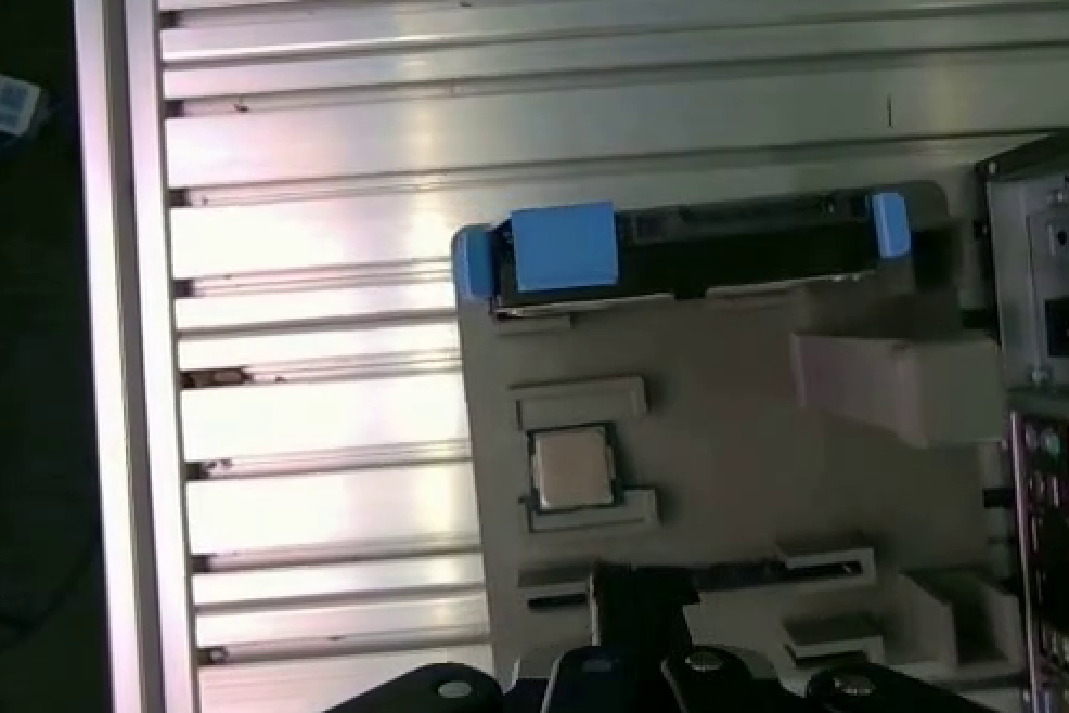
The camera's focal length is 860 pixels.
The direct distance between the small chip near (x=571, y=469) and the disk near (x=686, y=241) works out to 163 mm.
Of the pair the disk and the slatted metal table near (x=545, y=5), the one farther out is the slatted metal table.
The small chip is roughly 35 mm across.
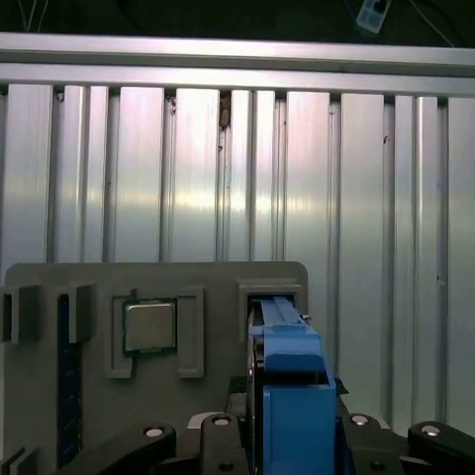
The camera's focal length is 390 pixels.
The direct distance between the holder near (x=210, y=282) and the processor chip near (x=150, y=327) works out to 49 mm.
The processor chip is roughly 32 mm across.
